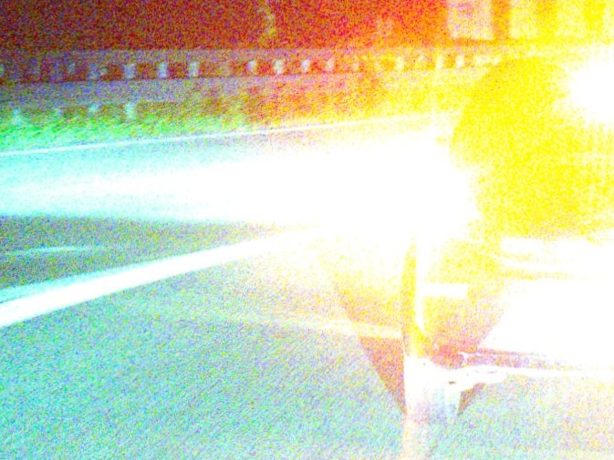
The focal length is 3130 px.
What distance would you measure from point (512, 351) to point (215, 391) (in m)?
3.36

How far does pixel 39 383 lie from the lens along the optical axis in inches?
555

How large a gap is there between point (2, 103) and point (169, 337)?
70.7 feet

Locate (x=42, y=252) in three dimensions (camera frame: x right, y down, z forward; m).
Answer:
(-1.82, 0.15, 21.71)

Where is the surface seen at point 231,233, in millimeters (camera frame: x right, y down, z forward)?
(-578, 26, 24164)

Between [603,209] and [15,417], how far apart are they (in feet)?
10.1

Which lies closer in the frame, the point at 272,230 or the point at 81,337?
the point at 81,337

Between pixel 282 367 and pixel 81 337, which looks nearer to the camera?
pixel 282 367

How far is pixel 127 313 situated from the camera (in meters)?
17.4

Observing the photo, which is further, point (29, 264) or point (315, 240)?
point (315, 240)

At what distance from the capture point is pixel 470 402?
10.7 m

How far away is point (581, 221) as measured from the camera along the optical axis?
35.6ft

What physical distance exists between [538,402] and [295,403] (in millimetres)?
3073

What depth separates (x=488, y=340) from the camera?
35.3 ft

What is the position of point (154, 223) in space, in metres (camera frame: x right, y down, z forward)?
(-1.21, -0.05, 25.14)

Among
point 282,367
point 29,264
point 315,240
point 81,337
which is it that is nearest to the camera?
point 282,367

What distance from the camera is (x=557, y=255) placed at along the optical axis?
10.8m

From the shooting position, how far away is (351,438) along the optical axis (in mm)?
12303

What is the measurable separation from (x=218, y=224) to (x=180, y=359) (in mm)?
10138

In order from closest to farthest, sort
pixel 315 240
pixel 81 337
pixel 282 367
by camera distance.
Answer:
pixel 282 367 → pixel 81 337 → pixel 315 240

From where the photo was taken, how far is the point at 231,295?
18.9 meters

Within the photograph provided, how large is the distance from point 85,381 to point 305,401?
3.95 ft

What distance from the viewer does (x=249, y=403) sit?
44.2ft
